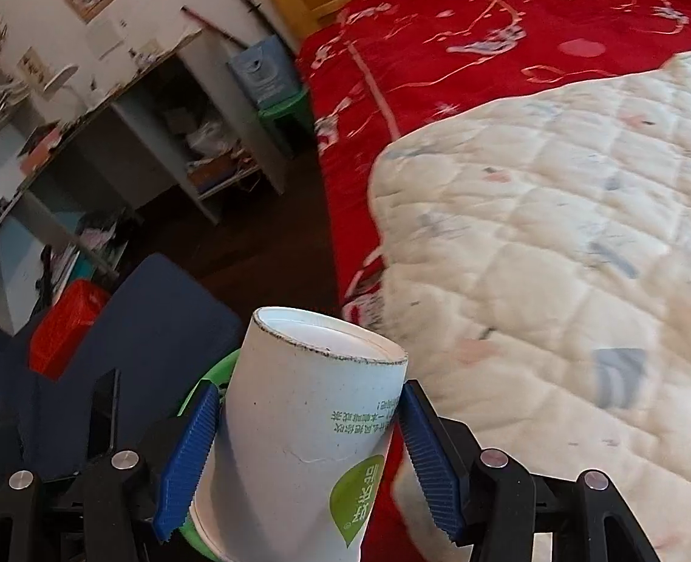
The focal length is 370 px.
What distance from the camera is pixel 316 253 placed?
4.068 ft

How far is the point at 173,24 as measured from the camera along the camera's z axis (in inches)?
51.74

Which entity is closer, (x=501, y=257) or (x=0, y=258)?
(x=501, y=257)

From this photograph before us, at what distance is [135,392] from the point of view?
0.505 meters

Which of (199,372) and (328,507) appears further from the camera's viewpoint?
(199,372)

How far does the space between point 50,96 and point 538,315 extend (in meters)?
2.314

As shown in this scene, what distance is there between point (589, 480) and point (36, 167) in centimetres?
227.6

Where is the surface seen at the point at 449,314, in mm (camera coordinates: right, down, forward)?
(75, 24, 264)

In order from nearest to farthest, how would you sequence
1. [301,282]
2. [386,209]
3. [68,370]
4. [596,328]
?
[596,328]
[386,209]
[68,370]
[301,282]

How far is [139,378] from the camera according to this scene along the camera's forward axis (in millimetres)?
521

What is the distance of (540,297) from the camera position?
0.232 meters

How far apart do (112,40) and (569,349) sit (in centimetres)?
206.5

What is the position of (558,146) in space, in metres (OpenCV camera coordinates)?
(0.222, -0.137, 0.322)

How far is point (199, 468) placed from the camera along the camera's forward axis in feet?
0.284

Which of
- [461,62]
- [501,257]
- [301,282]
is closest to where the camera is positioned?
[501,257]

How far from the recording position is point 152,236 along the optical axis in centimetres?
190.6

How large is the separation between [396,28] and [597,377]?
963 millimetres

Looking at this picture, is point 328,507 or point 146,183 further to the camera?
point 146,183

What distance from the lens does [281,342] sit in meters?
0.098

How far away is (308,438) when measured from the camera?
95 mm

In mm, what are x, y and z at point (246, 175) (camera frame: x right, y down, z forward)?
(-400, -437, 1454)

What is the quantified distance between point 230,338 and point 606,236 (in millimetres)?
472

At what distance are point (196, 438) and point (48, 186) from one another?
233.4 cm
